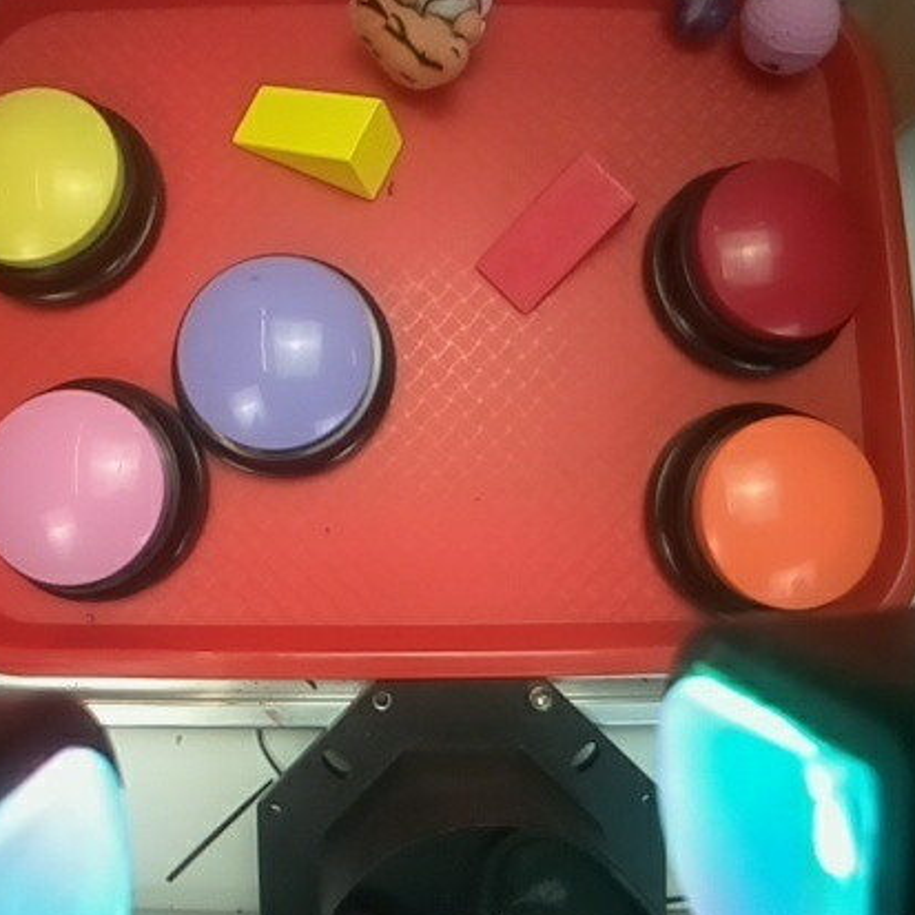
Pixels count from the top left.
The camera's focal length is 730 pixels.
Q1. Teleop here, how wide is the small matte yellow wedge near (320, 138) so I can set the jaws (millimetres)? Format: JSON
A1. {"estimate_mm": 33}

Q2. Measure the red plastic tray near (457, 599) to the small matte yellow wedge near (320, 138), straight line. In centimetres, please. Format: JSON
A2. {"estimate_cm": 18.8}

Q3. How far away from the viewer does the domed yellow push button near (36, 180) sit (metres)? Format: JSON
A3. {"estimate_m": 0.261}

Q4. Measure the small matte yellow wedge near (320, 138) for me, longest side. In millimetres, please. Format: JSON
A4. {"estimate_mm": 65}

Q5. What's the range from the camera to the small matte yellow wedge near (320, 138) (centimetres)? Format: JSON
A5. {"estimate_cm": 28.1}

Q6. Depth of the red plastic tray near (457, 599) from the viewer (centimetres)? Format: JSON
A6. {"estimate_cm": 28.8}

